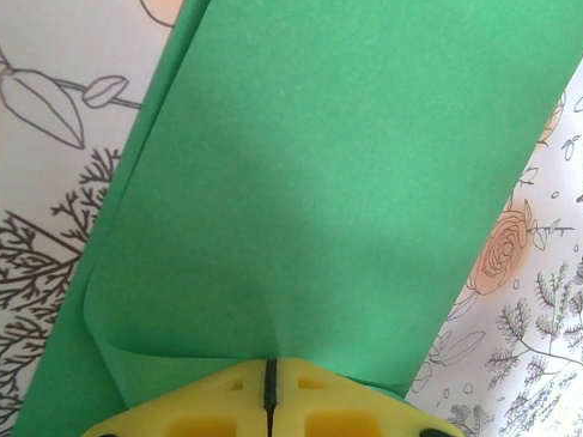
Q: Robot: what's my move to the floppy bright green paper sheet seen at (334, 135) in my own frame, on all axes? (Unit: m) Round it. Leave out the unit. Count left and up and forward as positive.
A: (-0.01, 0.05, 0.01)
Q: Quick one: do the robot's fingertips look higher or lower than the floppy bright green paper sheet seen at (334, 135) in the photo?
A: lower
